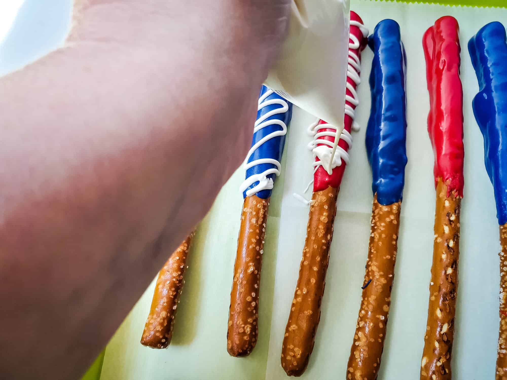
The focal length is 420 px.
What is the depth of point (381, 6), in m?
0.277
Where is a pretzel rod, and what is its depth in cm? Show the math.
Location: (255, 220)
Endpoints: (237, 355), (271, 92)
Size in pixels = √((271 − 237)² + (355 − 92)²) = 265 px
Actual size ≈ 13.8 cm
Depth = focal length × actual size ÷ size in pixels = 420 × 13.8 ÷ 265 = 21.9 cm
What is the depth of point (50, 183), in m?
0.086
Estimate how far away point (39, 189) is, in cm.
8.5
